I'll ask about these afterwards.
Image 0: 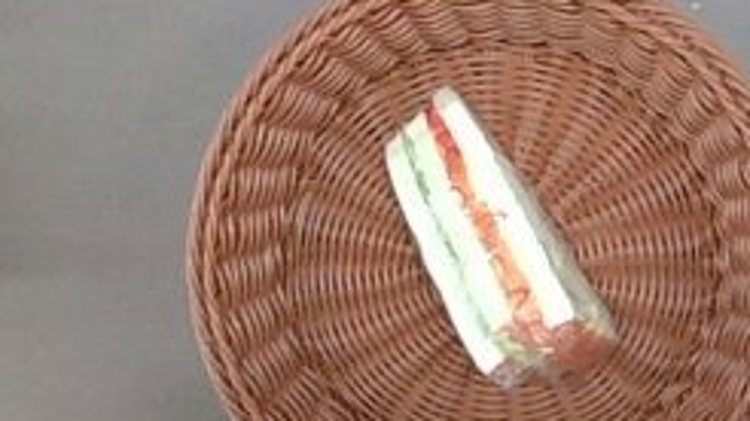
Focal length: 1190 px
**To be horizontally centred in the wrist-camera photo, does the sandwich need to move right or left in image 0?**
left

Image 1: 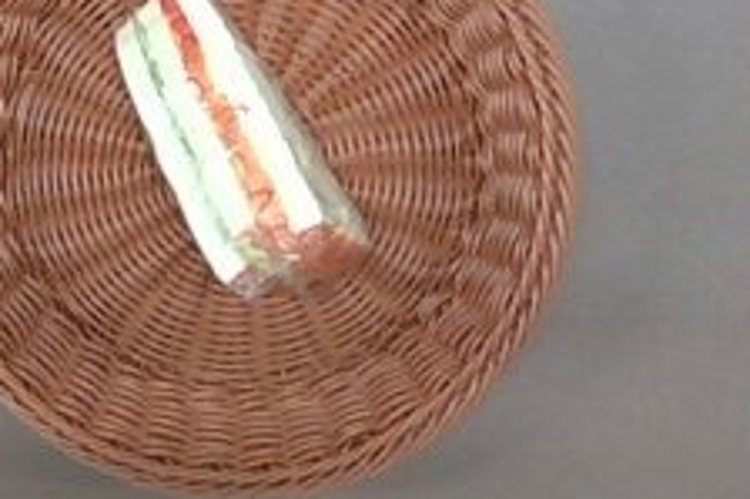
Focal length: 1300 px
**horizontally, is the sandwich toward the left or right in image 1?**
left

